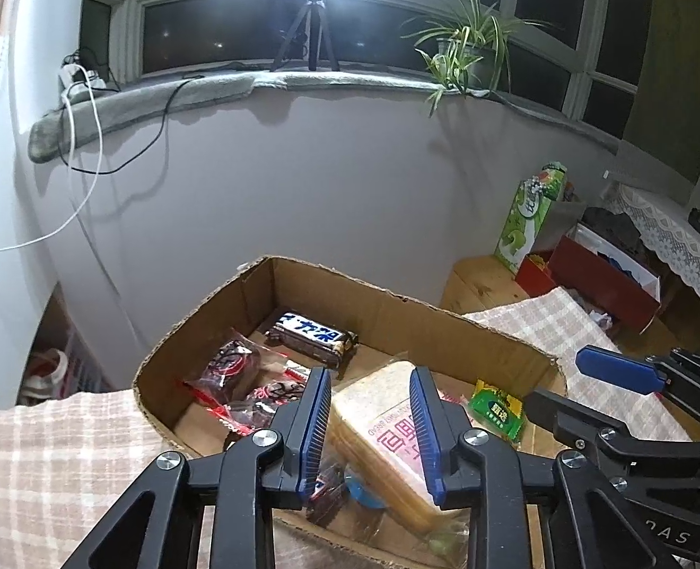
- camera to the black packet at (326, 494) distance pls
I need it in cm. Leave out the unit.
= 16.9
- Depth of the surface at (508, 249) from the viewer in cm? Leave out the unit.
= 81.9
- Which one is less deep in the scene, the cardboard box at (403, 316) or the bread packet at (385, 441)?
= bread packet
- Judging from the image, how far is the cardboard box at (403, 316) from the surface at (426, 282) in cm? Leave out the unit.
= 62.5
